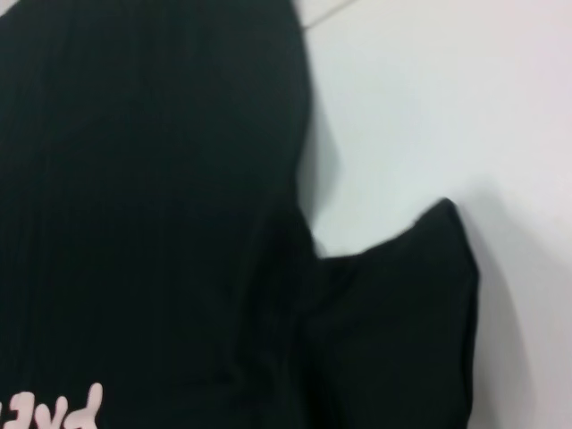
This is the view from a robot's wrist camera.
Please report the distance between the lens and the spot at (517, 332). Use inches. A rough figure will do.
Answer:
9
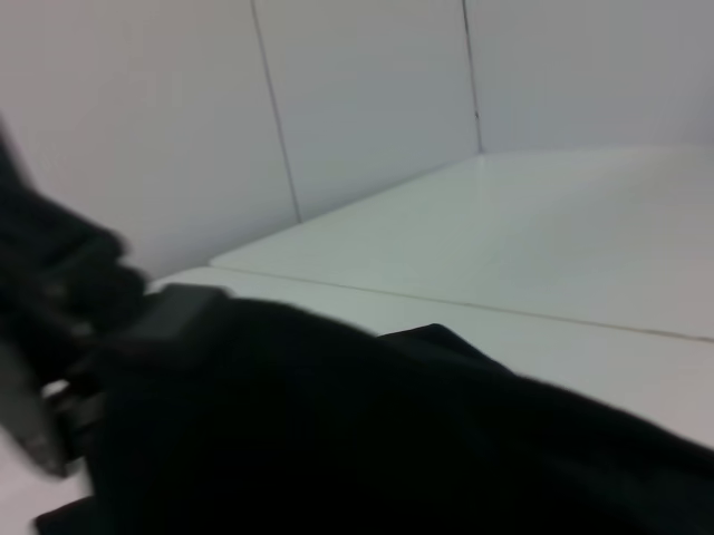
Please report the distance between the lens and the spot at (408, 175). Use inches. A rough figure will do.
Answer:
45
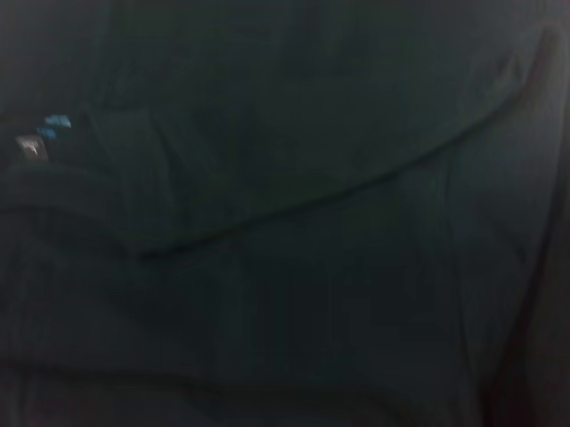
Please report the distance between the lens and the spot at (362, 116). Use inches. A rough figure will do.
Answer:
10
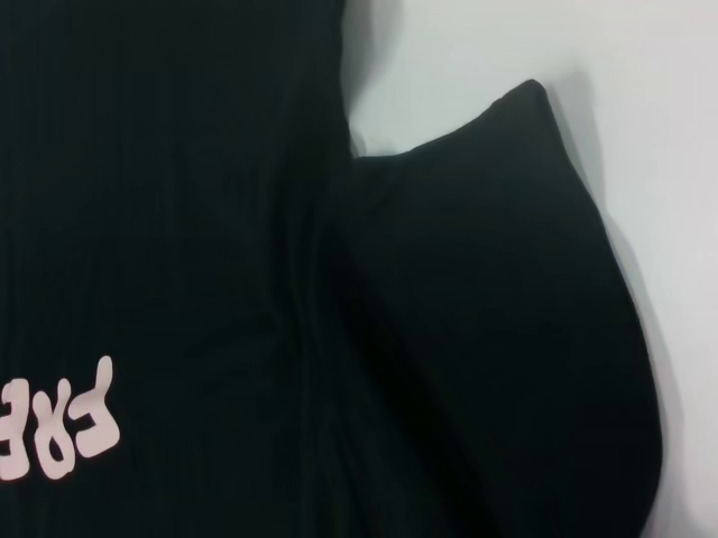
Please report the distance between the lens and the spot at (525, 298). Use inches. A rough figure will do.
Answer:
9
